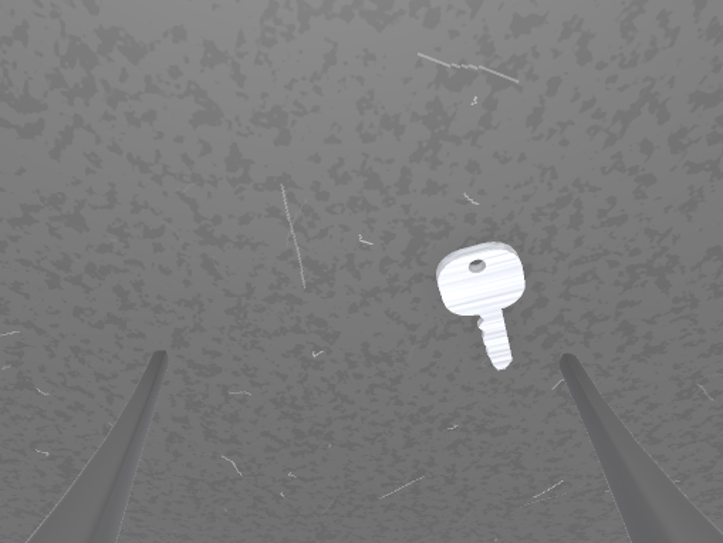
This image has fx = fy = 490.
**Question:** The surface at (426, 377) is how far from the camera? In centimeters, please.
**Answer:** The surface at (426, 377) is at a depth of 14.4 centimeters.

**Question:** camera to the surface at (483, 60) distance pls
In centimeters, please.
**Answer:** From where the picture was taken, the surface at (483, 60) is about 8.8 centimeters away.

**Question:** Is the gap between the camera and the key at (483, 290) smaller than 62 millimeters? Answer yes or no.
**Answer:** no

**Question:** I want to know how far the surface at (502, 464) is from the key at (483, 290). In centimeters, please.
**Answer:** The 3D distance between the surface at (502, 464) and the key at (483, 290) comes to 8.6 centimeters.

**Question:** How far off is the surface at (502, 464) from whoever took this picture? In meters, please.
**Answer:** The distance from the camera to the surface at (502, 464) is 0.176 meters.

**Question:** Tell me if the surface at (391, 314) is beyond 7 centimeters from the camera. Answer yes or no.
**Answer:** yes

